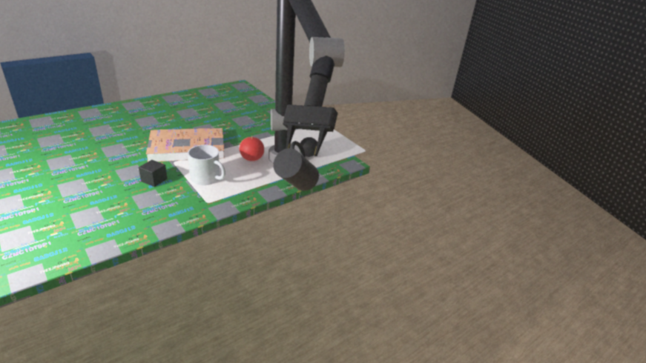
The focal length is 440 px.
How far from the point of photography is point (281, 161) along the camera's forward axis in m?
0.950

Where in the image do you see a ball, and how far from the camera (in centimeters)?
(309, 146), 142.4 centimeters

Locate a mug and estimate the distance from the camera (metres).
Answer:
[296, 167], 0.932 metres

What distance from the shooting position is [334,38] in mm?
1039

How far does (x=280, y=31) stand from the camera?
1.208 meters

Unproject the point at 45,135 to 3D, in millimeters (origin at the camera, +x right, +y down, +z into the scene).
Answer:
(-916, -153, 1445)

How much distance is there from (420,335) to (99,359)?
1375 millimetres

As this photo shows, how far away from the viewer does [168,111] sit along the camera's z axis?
1.664 meters

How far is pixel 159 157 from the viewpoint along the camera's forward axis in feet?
4.471

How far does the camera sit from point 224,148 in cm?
146.9

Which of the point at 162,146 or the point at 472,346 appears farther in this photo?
the point at 472,346

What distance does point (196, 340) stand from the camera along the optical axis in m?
1.887

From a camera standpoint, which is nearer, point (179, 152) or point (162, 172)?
point (162, 172)

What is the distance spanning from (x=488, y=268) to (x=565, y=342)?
20.17 inches

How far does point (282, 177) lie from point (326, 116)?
0.174 m

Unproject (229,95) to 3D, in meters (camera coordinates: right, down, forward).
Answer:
(-0.394, -0.365, 1.838)

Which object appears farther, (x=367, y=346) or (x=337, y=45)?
(x=367, y=346)

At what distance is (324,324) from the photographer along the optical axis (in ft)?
6.586

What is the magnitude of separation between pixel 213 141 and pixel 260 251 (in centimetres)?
106.4

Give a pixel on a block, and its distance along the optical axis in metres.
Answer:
(153, 172), 1.230 metres
